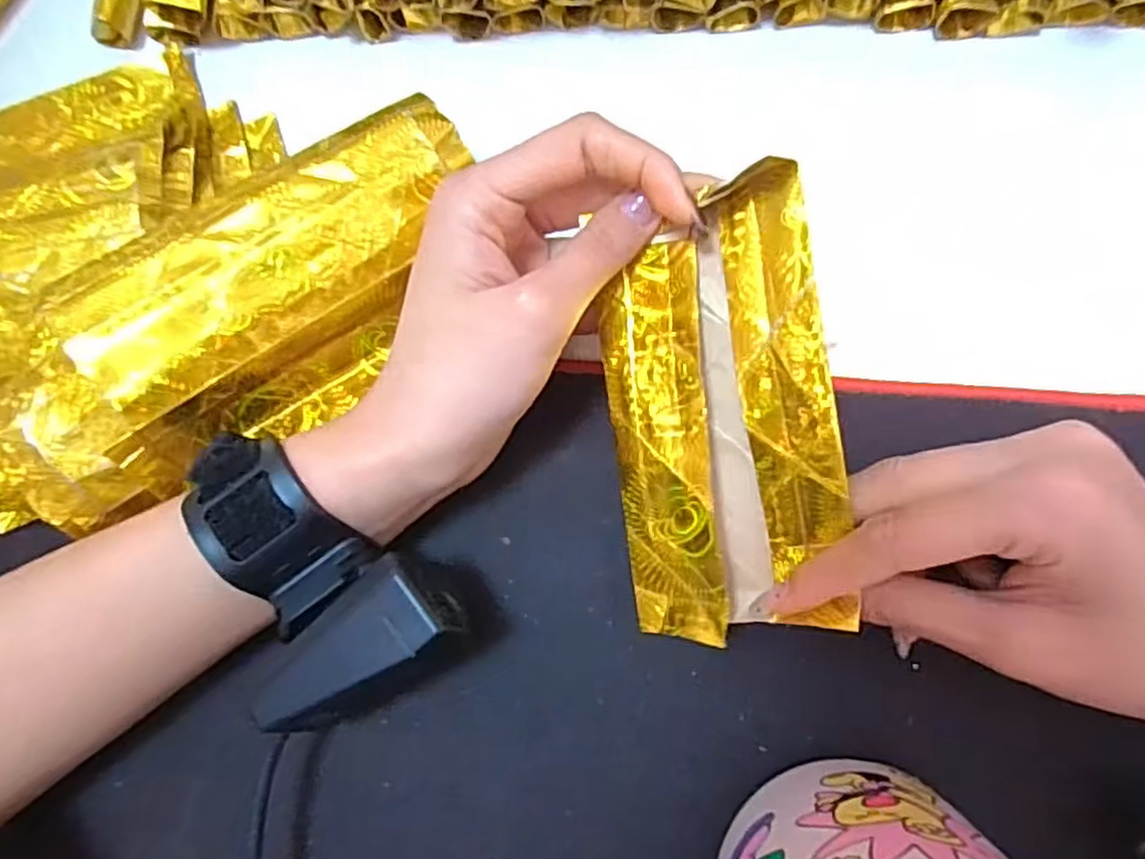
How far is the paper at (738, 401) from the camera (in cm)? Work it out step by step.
Edges: (701, 193), (754, 599)
Actual size ≈ 12.8 cm
Size in pixels = sqrt((754 - 701)^2 + (599 - 193)^2) = 409 px
Focal length ≈ 710 px
Distance = focal length * actual size / size in pixels = 710 * 12.8 / 409 = 22.2 cm
